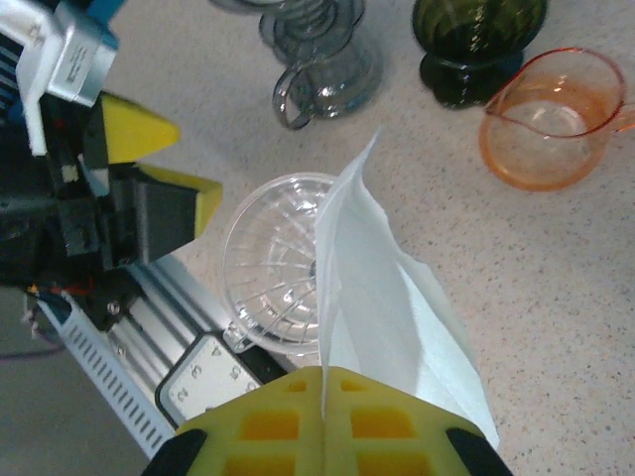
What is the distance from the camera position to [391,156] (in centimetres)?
40.2

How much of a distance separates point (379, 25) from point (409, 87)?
3.49 inches

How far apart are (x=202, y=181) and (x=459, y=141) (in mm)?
260

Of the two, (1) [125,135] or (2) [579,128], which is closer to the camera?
(1) [125,135]

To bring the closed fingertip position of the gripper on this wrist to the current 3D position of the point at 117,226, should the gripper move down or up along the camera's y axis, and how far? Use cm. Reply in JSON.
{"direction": "up", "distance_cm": 4.4}

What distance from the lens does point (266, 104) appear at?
0.458 meters

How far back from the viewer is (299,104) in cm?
41.5

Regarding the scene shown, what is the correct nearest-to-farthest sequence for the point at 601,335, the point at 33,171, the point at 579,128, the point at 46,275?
the point at 33,171 < the point at 601,335 < the point at 579,128 < the point at 46,275

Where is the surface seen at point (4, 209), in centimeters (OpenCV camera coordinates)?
(-17.7, -1.8, 21.6)

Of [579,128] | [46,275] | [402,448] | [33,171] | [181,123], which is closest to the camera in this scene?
[402,448]

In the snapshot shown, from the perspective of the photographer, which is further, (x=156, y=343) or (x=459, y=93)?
(x=156, y=343)

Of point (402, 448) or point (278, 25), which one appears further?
point (278, 25)

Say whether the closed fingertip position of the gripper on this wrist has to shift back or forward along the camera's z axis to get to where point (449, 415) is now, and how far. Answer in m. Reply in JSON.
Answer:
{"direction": "back", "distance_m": 0.026}

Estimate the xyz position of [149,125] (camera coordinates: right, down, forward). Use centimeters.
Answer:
(-13.6, -9.3, 30.9)

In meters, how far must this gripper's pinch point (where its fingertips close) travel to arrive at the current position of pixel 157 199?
0.169

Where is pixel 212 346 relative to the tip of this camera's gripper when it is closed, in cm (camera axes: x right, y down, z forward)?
(-10.7, 6.9, 29.1)

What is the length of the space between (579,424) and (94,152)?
43.7cm

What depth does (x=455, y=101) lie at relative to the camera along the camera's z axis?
0.383 metres

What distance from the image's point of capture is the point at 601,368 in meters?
0.315

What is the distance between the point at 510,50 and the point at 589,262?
7.51 inches

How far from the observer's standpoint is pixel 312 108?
406 mm

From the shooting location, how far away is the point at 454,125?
0.389m

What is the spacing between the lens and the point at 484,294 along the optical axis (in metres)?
0.352

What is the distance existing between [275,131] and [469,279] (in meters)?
0.265

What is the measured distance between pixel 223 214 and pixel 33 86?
0.259m

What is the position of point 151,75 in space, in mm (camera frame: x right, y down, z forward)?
(-226, -224, 520)

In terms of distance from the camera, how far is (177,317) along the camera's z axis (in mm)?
436
